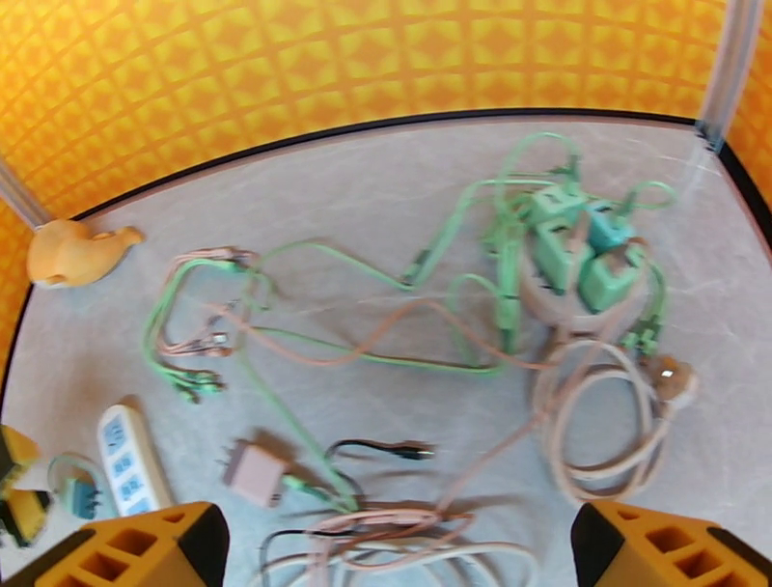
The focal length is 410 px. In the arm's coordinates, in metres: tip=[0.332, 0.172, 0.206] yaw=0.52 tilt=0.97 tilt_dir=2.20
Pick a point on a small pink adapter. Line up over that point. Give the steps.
Small pink adapter: at (256, 474)
Where the gripper would land: (446, 511)
Gap right in the picture ≈ -0.137 m
Gap up in the picture ≈ 0.023 m
Picture right, in the arm's axes = (cos(yaw), sin(yaw)) = (cos(0.52), sin(0.52)) = (0.868, 0.497)
Picture up, in the arm's axes = (-sin(yaw), cos(yaw)) = (-0.497, 0.868)
Move = gap right · picture right + gap up · picture up = -0.137 · (0.868, 0.497) + 0.023 · (-0.497, 0.868) = (-0.130, -0.048) m
New position = tip + move = (0.332, 0.172) + (-0.130, -0.048) = (0.202, 0.124) m
Length of the move = √((-0.130)² + (-0.048)²) = 0.139 m
Lined up to begin with (within 0.02 m)? 0.139 ≥ 0.02, so no
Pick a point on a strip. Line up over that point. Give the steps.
Strip: at (135, 464)
Where the gripper would land: (446, 511)
Gap right in the picture ≈ -0.267 m
Gap up in the picture ≈ 0.016 m
Picture right, in the arm's axes = (cos(yaw), sin(yaw)) = (cos(0.52), sin(0.52)) = (0.868, 0.497)
Picture up, in the arm's axes = (-sin(yaw), cos(yaw)) = (-0.497, 0.868)
Move = gap right · picture right + gap up · picture up = -0.267 · (0.868, 0.497) + 0.016 · (-0.497, 0.868) = (-0.240, -0.119) m
New position = tip + move = (0.332, 0.172) + (-0.240, -0.119) = (0.092, 0.053) m
Length of the move = √((-0.240)² + (-0.119)²) = 0.268 m
Lined up to begin with (within 0.02 m)? 0.268 ≥ 0.02, so no
